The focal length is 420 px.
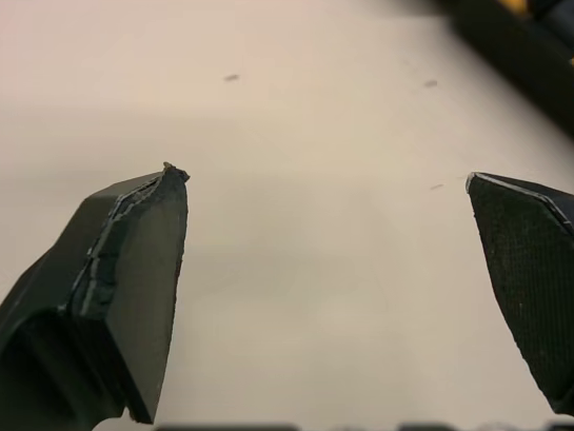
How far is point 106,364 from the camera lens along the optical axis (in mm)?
60

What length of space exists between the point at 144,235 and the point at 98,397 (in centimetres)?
2.6

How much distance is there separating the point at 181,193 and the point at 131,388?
45mm

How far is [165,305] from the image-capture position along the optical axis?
0.260 feet

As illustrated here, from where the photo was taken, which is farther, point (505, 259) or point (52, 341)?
point (505, 259)

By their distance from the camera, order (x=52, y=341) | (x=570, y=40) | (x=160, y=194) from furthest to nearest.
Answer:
(x=570, y=40)
(x=160, y=194)
(x=52, y=341)

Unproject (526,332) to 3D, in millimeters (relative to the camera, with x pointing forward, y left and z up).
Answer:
(75, -45, -22)

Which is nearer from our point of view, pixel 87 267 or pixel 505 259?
pixel 87 267

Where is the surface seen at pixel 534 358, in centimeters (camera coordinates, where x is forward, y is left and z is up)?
(7.2, -4.5, -2.6)

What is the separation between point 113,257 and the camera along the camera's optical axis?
0.06 m

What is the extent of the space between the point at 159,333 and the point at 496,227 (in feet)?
0.23

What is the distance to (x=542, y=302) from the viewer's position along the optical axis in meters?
0.07

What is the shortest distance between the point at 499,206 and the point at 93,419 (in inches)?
3.32

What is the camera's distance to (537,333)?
71 millimetres

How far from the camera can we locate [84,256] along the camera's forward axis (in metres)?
0.06

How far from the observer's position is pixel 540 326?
2.77 inches

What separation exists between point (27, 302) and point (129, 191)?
26 mm

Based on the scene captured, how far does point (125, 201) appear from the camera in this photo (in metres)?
0.07

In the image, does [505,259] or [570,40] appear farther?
[570,40]

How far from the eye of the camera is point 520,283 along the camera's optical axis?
0.251 ft

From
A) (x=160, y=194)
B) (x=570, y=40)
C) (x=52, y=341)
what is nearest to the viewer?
(x=52, y=341)

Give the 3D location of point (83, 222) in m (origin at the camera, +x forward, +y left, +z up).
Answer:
(0.067, 0.032, -0.001)
